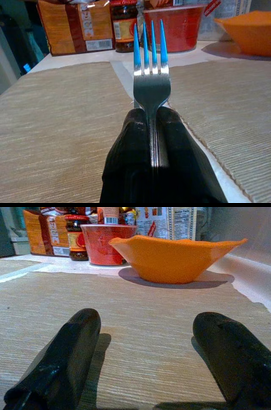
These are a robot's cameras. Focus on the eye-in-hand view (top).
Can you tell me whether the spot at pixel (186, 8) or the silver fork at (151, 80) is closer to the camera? The nearer one is the silver fork at (151, 80).
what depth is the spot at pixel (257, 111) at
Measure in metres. Roughly 0.153 metres from the viewpoint.
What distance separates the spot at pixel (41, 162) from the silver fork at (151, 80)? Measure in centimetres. Roughly 9.8 centimetres in a straight line.
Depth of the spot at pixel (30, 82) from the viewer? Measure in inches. Roughly 10.8 inches.
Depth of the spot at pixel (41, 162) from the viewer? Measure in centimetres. The camera is 12.4 centimetres from the spot at pixel (41, 162).
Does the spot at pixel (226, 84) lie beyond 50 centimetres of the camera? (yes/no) no
